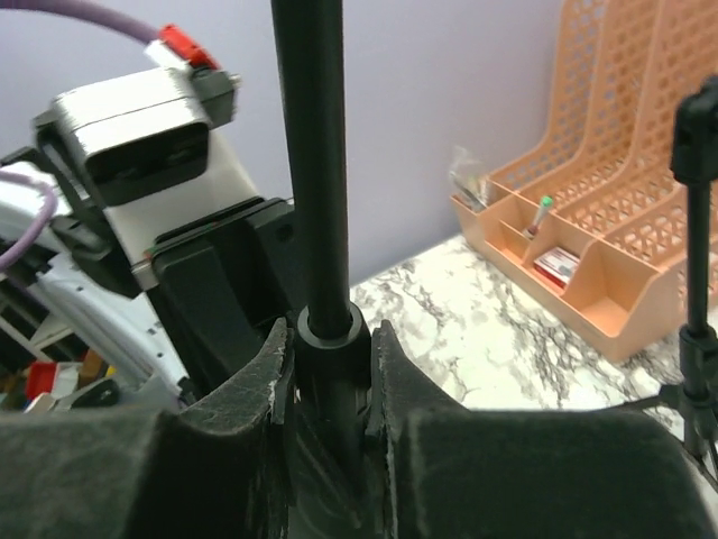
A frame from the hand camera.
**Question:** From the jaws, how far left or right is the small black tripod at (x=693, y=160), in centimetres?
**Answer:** Right by 15.9 cm.

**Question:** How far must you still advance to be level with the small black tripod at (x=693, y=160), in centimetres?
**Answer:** Approximately 8.7 cm.

